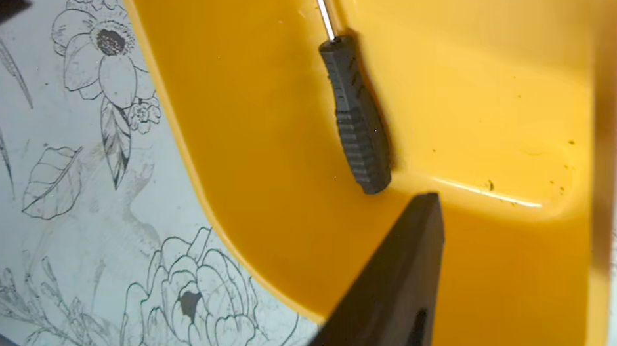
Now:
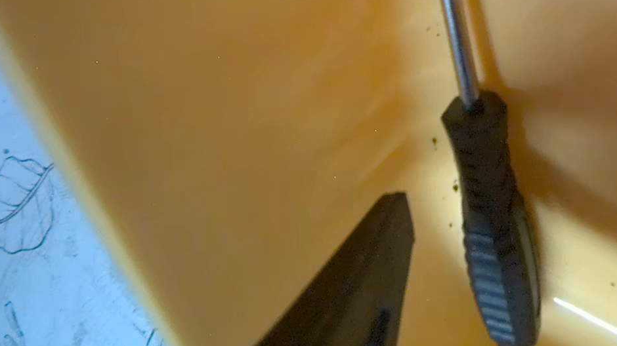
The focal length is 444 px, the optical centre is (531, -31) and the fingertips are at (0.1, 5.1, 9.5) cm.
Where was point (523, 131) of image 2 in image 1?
[361, 53]
